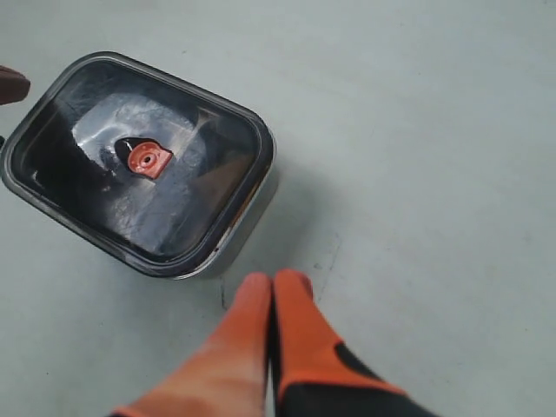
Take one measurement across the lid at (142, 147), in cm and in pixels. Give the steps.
Physical span ≈ 15.3 cm
Edges: (86, 237), (184, 82)
Apparent span = √((184 - 86)² + (237 - 82)²) = 183 px
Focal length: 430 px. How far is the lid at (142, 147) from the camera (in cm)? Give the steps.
Depth = focal length × physical span / apparent span = 430 × 15.3 / 183 = 36.0 cm
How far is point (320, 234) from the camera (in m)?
0.371
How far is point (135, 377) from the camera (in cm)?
36.1
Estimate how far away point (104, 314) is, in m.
0.390
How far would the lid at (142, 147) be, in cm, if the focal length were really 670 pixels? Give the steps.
Depth = focal length × physical span / apparent span = 670 × 15.3 / 183 = 56.0 cm
